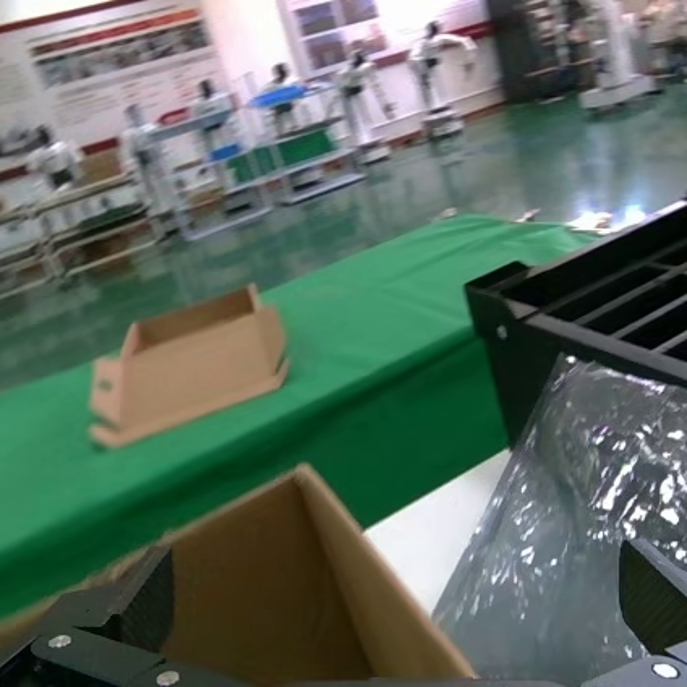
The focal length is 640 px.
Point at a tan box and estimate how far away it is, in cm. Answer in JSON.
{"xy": [193, 362], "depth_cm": 102.1}
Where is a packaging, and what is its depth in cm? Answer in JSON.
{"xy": [622, 456], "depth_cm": 33.2}
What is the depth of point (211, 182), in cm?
711.5
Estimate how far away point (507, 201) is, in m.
4.80
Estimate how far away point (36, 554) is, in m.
0.71
